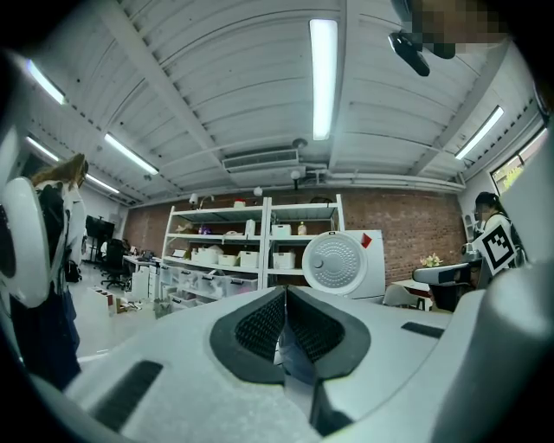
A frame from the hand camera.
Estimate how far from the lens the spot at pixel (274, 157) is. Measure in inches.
Around 74.0 in
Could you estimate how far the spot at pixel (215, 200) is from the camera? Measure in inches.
Around 107.0 in
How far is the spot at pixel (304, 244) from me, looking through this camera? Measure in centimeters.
Around 199.1 cm
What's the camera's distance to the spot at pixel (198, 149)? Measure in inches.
Around 74.5 in
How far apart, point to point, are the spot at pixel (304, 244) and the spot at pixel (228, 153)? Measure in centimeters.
Around 202.3 cm
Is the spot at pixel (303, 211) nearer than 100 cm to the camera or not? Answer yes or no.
No
